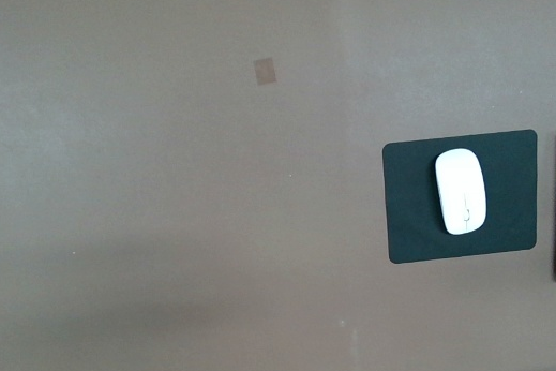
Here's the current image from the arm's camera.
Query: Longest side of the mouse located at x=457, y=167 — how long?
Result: close to 11.0 centimeters
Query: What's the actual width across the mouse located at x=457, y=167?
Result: Looks like 5.8 centimeters.
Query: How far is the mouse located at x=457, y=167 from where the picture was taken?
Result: Roughly 53.5 centimeters from the viewpoint.
